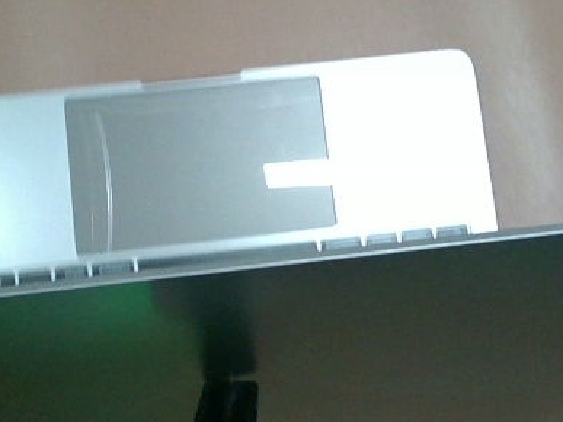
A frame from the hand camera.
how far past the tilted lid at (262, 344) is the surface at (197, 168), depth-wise ~14.8 cm
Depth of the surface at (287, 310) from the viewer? ~13.2 cm
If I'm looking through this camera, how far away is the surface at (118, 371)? ~14.7 cm
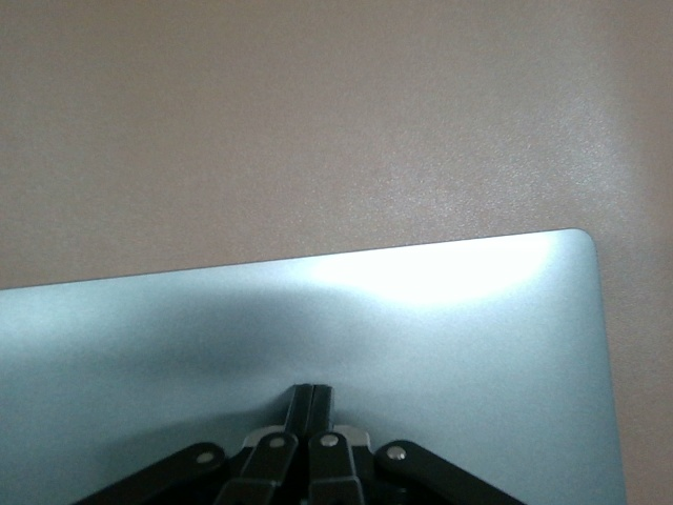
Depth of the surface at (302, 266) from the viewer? ~16.3 cm
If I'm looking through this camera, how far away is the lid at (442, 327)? ~16.5 cm
